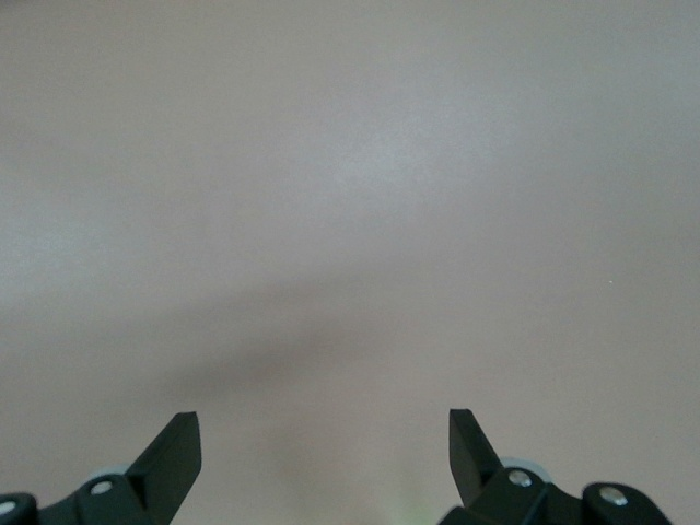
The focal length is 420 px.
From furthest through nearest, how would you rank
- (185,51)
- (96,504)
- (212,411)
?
(212,411)
(185,51)
(96,504)

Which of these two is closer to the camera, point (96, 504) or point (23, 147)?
point (96, 504)

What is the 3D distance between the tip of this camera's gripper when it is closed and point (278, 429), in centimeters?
54.6

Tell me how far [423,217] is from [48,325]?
58.7cm

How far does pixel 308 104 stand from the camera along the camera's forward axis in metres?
0.605

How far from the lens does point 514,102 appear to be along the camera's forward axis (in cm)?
60.8

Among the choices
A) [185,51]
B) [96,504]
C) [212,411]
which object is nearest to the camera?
[96,504]

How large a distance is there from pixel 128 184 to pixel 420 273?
449 millimetres

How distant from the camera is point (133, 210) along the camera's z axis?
2.026ft

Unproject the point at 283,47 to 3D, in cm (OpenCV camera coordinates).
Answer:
(-9.7, -30.6, 59.5)

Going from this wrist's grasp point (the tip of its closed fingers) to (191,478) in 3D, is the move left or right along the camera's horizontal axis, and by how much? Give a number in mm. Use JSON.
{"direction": "left", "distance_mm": 45}

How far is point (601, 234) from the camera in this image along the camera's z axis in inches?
24.89

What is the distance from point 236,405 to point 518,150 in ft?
1.883

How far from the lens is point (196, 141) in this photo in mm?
609

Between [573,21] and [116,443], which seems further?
[116,443]

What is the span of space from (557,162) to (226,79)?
1.619 ft

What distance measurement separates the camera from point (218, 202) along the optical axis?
62.0 centimetres

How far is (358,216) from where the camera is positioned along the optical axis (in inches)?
24.62

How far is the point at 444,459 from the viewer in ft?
2.207

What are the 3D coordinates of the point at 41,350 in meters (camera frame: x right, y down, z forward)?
(-0.474, 0.131, 0.637)

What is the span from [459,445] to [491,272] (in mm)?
534

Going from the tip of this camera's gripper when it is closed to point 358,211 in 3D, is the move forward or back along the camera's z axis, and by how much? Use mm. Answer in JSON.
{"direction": "forward", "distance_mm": 461}

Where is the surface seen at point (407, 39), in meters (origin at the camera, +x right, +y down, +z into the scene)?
(0.077, -0.318, 0.596)

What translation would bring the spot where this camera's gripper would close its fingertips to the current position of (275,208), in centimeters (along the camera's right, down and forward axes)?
(-10.3, -14.2, 45.9)

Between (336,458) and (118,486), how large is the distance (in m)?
0.612

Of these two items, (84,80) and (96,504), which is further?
(84,80)

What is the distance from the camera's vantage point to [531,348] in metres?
0.652
